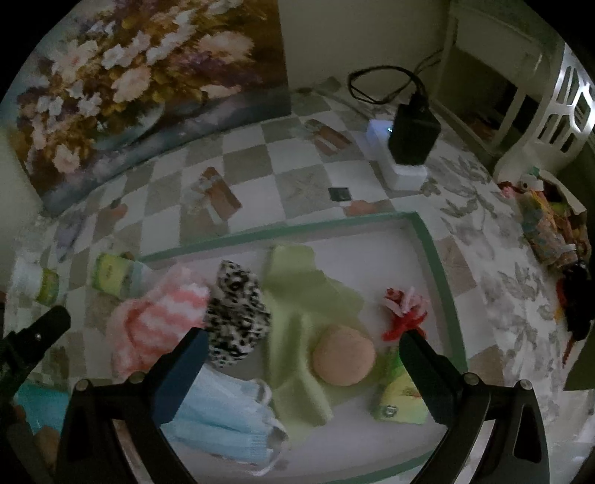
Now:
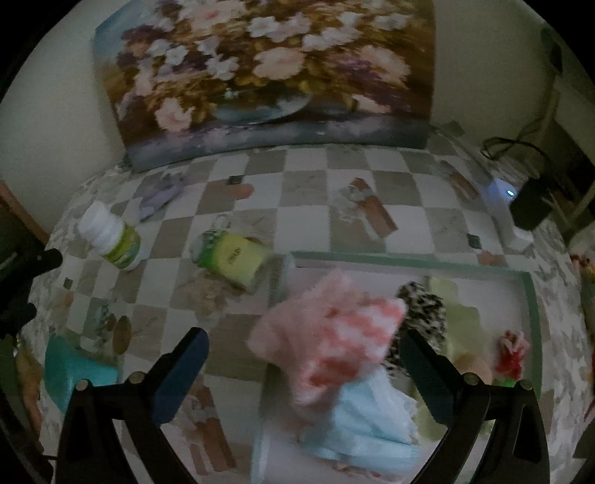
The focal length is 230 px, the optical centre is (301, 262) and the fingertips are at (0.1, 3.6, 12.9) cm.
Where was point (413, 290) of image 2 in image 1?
[222, 270]
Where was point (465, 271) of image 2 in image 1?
[316, 231]
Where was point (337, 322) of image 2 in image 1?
[143, 315]
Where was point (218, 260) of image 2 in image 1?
[100, 280]
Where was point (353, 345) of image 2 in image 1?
[165, 334]
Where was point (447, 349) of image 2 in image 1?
[302, 323]
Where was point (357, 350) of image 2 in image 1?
[171, 337]
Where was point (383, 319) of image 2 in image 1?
[177, 305]
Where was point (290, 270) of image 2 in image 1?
[145, 274]
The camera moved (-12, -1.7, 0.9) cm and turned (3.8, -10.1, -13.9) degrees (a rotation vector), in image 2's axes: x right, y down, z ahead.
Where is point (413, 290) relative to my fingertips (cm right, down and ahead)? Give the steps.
Match in image 1: (222, 270)
Lens distortion: too large to triangulate
Estimated depth ≈ 16.8 cm
Right of the camera ≈ 9.0 cm
Down from the camera ≈ 2.3 cm
From the fingertips = (right, down, depth) - fingertips = (9.0, 2.3, 16.8) - (0.1, 3.6, 12.9) = (8.9, -1.3, 3.9) cm
Between the fingers? no
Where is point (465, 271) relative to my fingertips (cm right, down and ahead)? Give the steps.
Match in image 1: (316, 231)
Lens distortion: too large to triangulate
Estimated depth ≈ 20.1 cm
Right of the camera ≈ 17.6 cm
Down from the camera ≈ 1.0 cm
From the fingertips = (right, down, depth) - fingertips = (17.6, 1.0, 20.1) - (0.1, 3.6, 12.9) = (17.5, -2.6, 7.2) cm
Between the fingers? no
